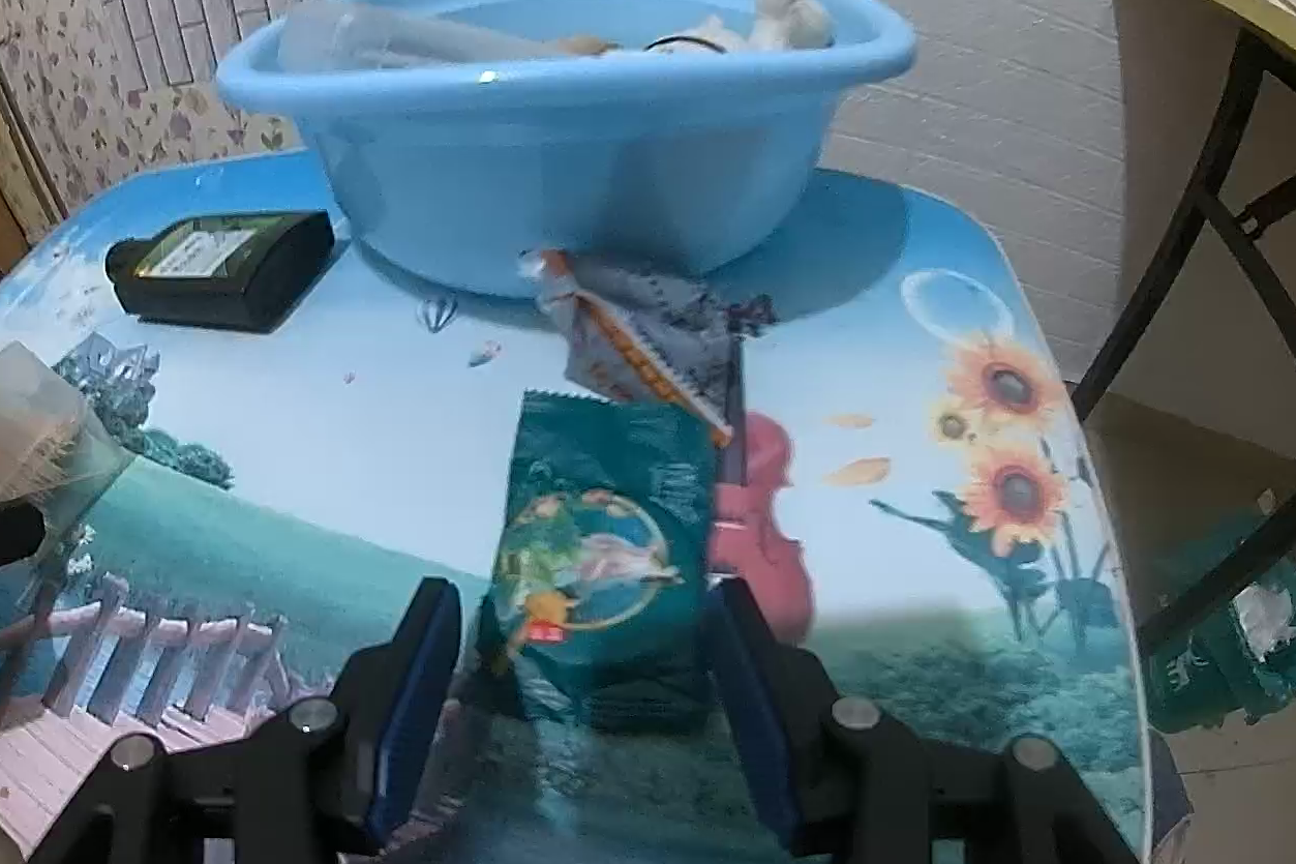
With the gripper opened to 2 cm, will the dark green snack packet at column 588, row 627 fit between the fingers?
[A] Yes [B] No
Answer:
B
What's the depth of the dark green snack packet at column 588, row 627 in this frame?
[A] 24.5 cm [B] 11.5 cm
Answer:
B
